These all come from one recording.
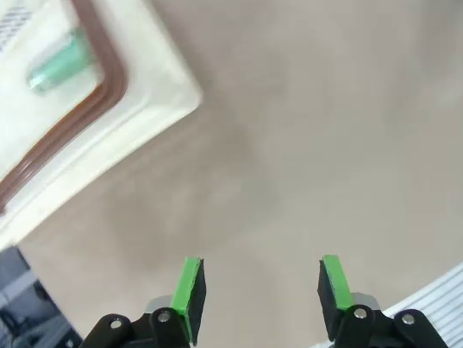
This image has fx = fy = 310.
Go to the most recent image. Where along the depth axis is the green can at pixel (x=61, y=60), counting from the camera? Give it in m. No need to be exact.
About 0.31m from the camera.
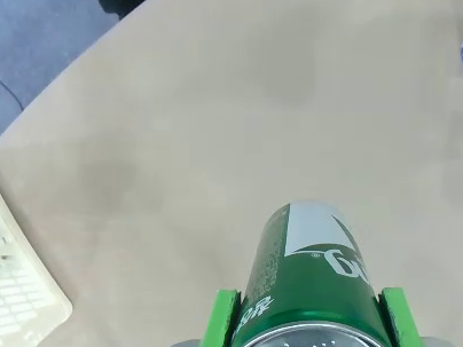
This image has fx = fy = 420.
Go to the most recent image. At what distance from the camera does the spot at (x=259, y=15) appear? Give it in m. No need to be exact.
Close to 0.40m.
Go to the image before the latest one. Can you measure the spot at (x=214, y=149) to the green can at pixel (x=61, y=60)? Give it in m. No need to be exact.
I'd say 0.21m.
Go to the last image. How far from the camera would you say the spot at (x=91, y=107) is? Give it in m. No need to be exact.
The spot at (x=91, y=107) sits about 0.45m away.
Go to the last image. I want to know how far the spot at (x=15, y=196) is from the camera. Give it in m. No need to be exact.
0.49m.
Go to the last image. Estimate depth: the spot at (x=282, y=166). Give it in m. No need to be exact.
Looks like 0.42m.
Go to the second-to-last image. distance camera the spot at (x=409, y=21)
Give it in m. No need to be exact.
The camera is 0.30m from the spot at (x=409, y=21).
